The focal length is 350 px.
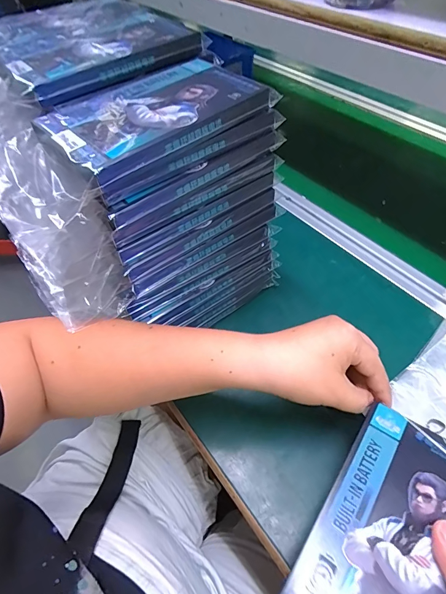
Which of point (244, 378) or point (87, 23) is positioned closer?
point (244, 378)

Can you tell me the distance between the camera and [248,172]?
316 mm

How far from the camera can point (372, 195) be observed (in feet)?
1.750

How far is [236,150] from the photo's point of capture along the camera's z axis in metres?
0.296

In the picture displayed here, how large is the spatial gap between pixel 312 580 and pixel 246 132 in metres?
0.326

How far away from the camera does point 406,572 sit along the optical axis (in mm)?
225

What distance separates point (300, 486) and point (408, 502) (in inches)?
3.40

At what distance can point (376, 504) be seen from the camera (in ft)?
0.818

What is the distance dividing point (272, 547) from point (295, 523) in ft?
0.082

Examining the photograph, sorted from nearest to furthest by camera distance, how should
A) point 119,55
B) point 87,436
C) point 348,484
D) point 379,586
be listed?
point 379,586 < point 348,484 < point 119,55 < point 87,436

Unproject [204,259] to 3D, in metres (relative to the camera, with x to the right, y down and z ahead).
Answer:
(-0.017, -0.036, 0.337)

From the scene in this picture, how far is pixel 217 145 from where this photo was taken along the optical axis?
28.1 centimetres

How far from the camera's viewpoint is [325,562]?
0.230 metres

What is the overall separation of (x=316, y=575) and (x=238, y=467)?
0.346 ft

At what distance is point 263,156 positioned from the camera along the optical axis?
0.317m

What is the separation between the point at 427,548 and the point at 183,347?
0.692 feet

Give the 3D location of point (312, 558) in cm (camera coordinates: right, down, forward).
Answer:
(5.8, 17.1, 23.1)

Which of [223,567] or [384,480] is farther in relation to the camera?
[223,567]

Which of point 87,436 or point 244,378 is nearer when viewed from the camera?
point 244,378

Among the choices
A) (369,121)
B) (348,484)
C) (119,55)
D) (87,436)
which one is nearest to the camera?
(348,484)

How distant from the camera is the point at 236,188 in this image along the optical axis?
317mm

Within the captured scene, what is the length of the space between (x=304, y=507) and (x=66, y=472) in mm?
292

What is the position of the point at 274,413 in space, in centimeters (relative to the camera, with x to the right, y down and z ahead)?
(5.0, 11.4, 34.7)
